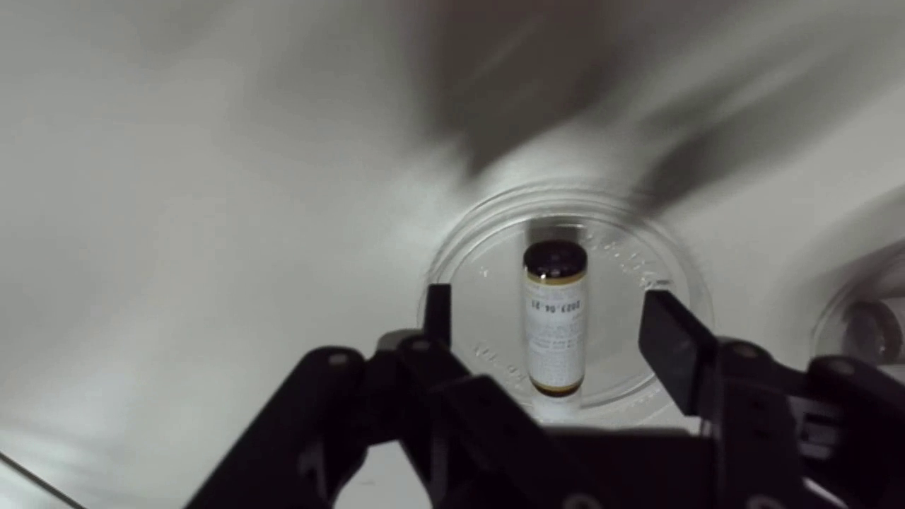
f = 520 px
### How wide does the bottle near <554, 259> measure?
2.6 centimeters

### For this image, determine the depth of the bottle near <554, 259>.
20.1 centimeters

